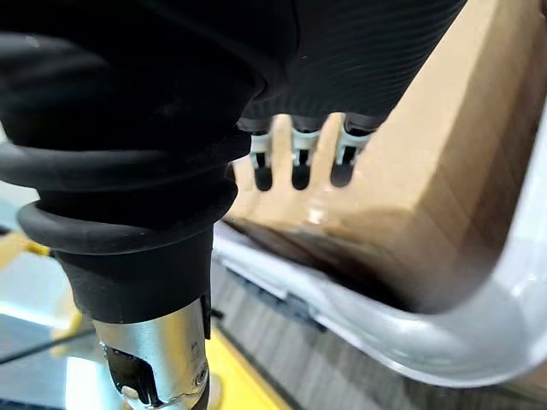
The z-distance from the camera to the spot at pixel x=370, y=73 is seventy-one millimetres.
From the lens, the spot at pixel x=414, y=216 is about one hundred thirty-three millimetres away.
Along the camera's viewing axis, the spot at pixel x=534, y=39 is one hundred fifty-eight millimetres out.
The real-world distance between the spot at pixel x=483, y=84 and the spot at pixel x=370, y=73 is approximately one hundred twenty-six millimetres.
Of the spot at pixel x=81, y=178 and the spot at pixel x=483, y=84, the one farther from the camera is the spot at pixel x=483, y=84.
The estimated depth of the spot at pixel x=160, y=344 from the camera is sixty-seven millimetres.
